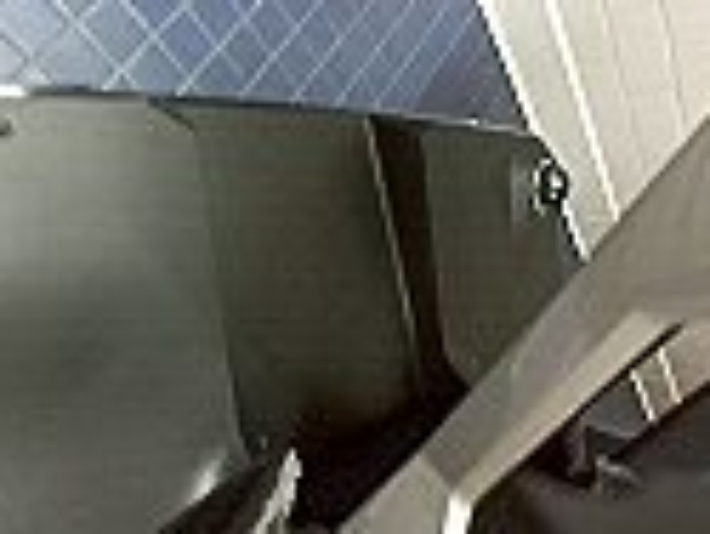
Prompt: What distance is the point at <315, 42> from the camera at, in m? Digits only.
Response: 0.646

Prompt: Range to the point at <337, 150>, in m? Digits only.
Response: 0.403

Prompt: How far away does the point at <122, 315> sit from the point where this was shot, in m? Digits only.
Response: 0.246

Prompt: How far back from the lens is the point at <286, 65>, in m? Digits only.
Response: 0.620

Prompt: camera-to-point at <508, 71> minus camera-to-point at <110, 502>, in m? Digits only.
Response: 0.708

Prompt: How far are the point at <116, 133> and the point at <122, 315> from each other, in m? Digits only.
Response: 0.088

Prompt: At what distance from the camera does the point at <116, 133> appear, in m? Digits only.
Response: 0.246

